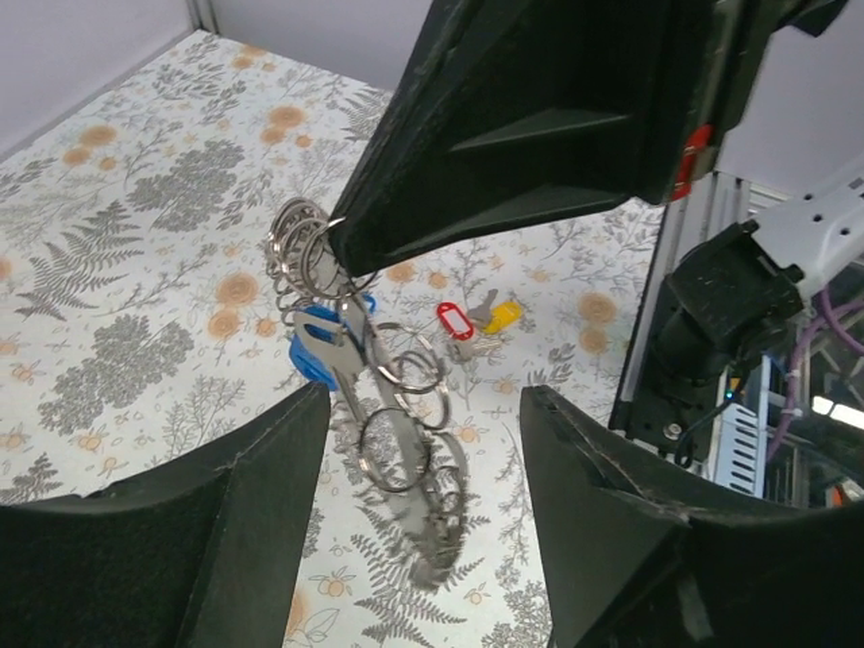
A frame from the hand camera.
What forward advance puts the fingertips level with the red tag at (456, 324)? Report lengths in m. Answer: 0.243m from the fingertips.
Does reaching the red tag at (456, 324) mean moving the hand left or right? Answer: That's right.
